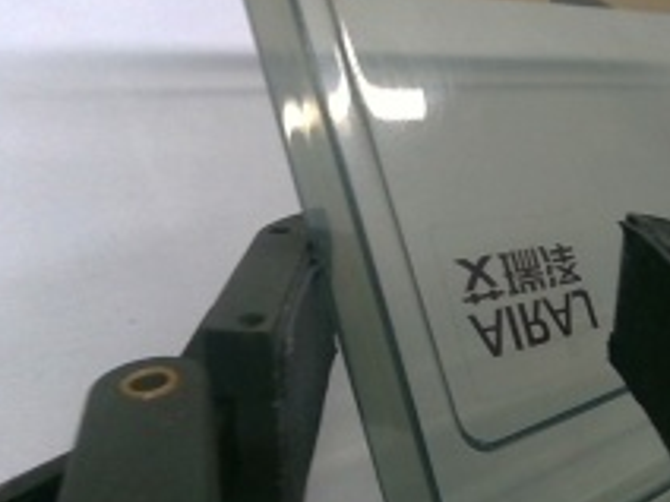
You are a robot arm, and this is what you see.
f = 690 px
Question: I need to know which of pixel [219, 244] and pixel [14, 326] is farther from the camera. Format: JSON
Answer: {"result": "pixel [219, 244]"}

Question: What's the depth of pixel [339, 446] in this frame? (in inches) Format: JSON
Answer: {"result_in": 4.1}

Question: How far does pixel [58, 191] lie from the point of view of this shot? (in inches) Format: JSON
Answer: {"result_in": 4.9}

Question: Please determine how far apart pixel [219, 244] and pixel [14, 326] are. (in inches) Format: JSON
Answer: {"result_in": 1.4}

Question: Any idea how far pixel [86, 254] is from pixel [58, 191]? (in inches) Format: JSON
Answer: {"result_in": 0.5}

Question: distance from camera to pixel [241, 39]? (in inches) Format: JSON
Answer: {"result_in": 6.5}

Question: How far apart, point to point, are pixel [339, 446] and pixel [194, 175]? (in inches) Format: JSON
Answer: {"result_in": 2.4}

